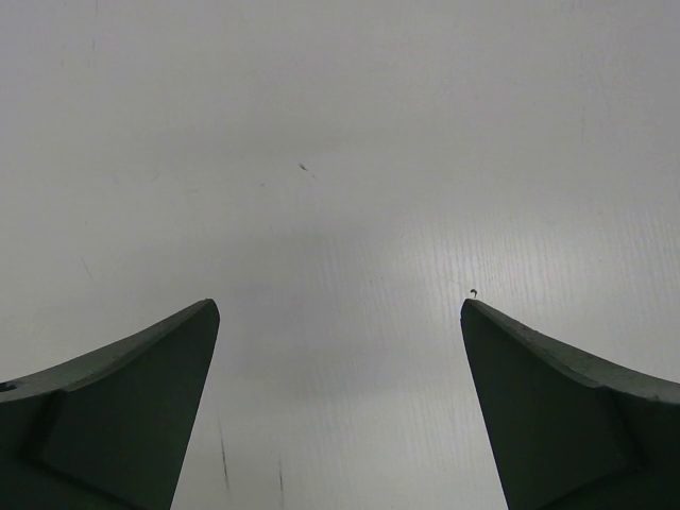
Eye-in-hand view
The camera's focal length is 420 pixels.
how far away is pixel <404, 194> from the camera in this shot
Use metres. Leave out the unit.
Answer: 0.304
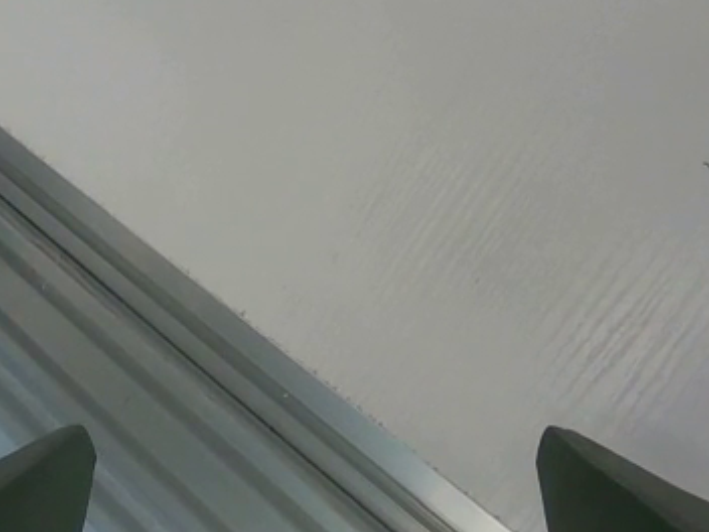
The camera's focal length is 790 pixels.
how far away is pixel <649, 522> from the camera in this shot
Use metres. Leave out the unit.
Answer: 0.097
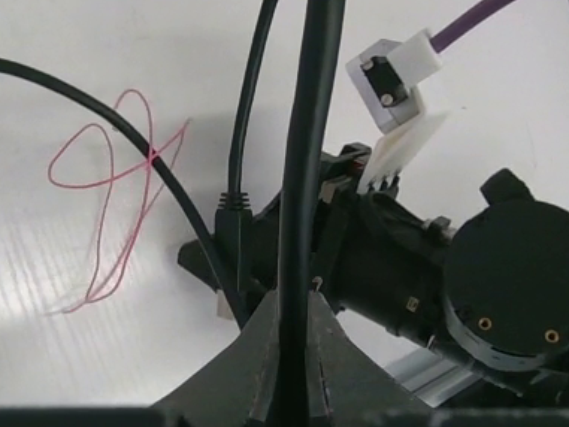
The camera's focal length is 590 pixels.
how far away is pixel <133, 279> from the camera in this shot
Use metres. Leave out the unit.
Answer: 0.360
